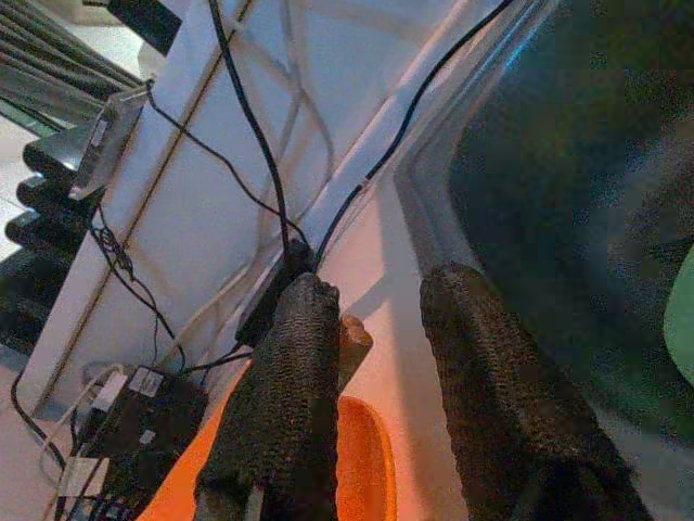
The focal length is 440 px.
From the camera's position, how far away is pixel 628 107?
0.332 meters

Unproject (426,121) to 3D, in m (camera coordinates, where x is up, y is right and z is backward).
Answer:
(0.132, 0.071, -0.403)

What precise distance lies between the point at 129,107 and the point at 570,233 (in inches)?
15.69

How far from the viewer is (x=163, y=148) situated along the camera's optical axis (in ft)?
1.428

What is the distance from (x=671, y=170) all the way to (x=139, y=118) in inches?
18.31

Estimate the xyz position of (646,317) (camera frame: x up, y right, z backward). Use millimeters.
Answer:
(-35, 193, -280)

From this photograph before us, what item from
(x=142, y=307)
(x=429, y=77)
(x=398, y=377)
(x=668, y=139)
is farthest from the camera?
(x=142, y=307)

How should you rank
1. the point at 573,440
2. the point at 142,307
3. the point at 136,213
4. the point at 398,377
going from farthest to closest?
1. the point at 142,307
2. the point at 136,213
3. the point at 398,377
4. the point at 573,440

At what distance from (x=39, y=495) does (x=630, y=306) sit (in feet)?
2.385

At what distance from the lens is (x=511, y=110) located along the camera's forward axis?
334mm

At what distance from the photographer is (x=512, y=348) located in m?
0.068

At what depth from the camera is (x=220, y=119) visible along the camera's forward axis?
42.5 centimetres

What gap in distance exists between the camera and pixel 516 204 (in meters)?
0.320

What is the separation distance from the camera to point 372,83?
422 mm

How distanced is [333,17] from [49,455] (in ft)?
2.190

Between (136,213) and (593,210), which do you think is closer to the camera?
(593,210)

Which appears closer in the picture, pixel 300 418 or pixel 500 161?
pixel 300 418

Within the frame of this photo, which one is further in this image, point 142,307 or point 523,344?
point 142,307

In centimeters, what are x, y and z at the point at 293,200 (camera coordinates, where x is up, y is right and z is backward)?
(6.9, -6.4, -48.2)

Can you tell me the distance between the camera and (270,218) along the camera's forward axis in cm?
48.2

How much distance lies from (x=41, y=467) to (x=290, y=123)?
58.5 centimetres

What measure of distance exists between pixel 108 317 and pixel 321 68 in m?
0.414

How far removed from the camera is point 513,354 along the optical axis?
0.219ft
